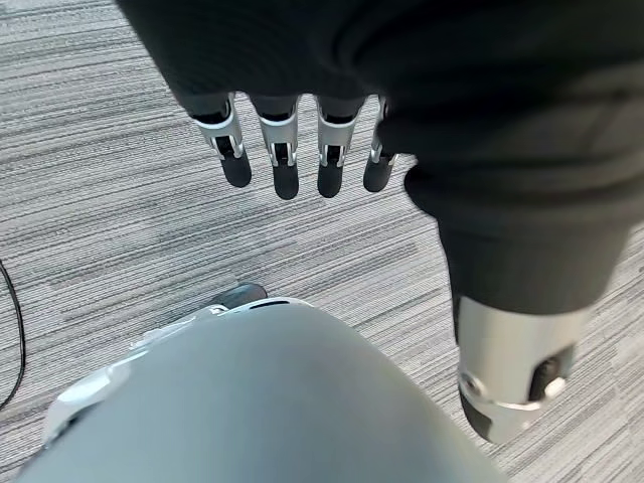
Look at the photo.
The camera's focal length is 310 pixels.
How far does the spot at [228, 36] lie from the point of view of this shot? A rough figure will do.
It's about 7 cm away.
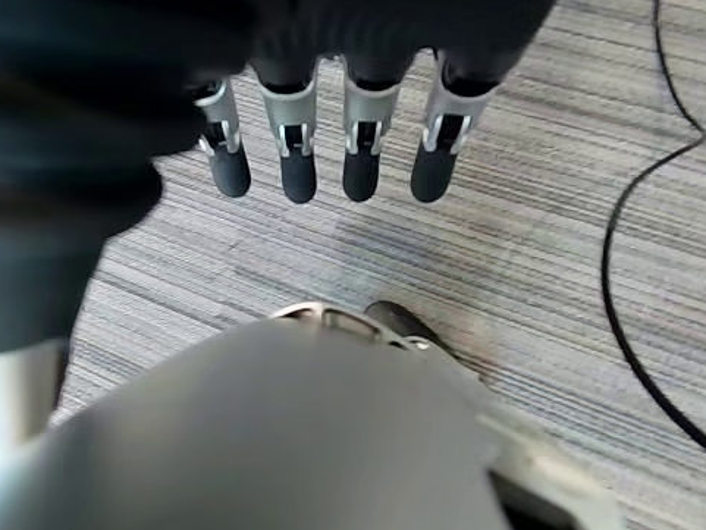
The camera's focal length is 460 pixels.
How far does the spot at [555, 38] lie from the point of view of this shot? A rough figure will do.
It's about 67 cm away.
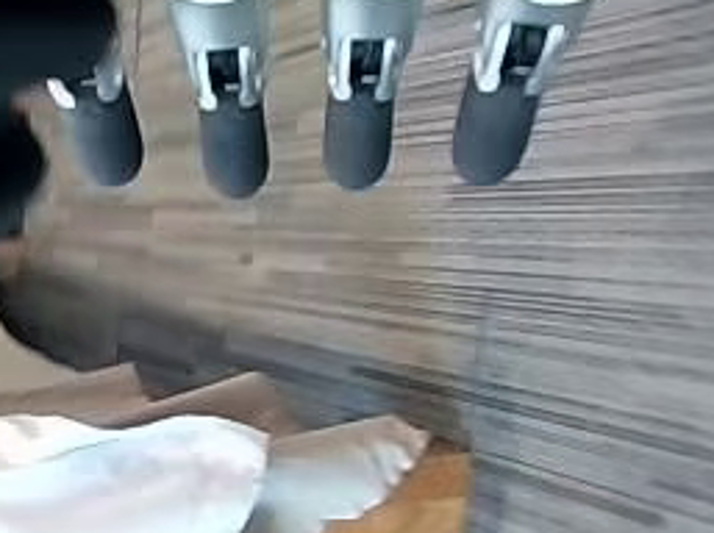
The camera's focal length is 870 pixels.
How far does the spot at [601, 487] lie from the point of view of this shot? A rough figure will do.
It's about 73 cm away.
